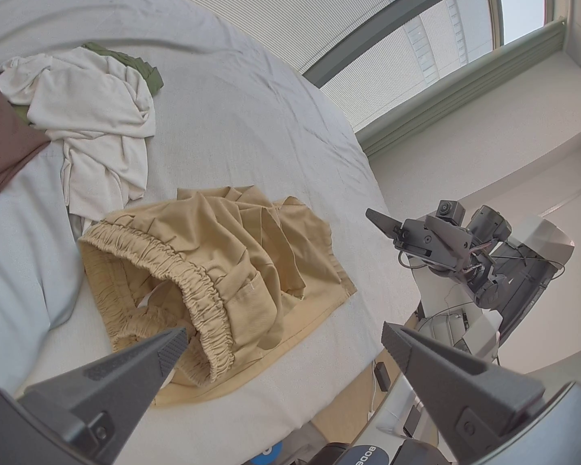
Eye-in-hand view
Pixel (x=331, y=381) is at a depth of 35.9 centimetres.
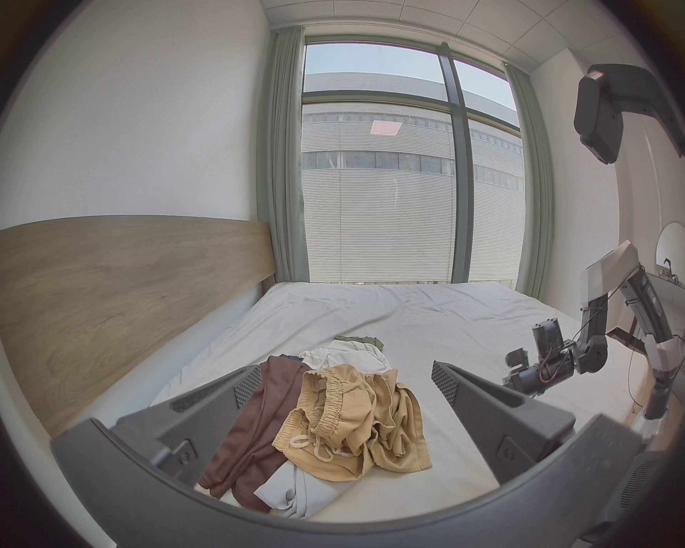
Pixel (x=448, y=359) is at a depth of 53.7 centimetres.
